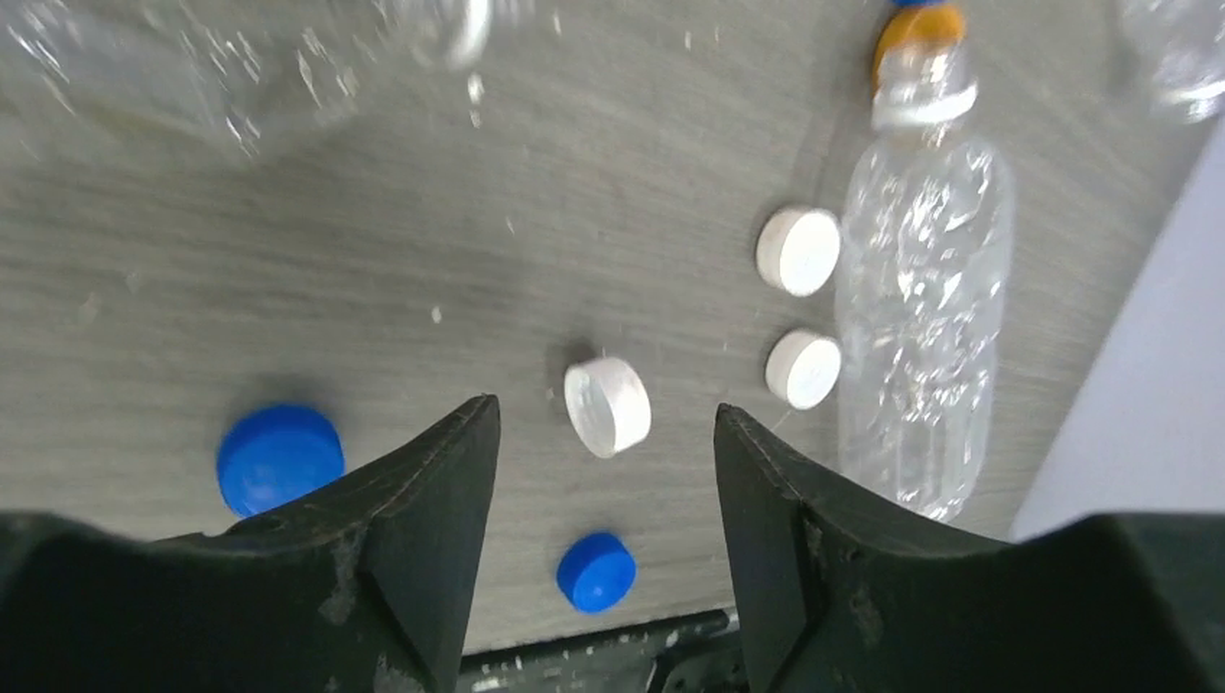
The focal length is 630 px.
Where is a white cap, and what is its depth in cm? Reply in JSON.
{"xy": [605, 393], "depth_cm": 19.7}
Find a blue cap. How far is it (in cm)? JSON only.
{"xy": [278, 455], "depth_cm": 15.9}
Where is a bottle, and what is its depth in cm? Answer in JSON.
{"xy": [925, 263], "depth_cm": 22.1}
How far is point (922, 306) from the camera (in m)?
0.230
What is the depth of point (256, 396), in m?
0.162
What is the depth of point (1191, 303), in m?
0.450
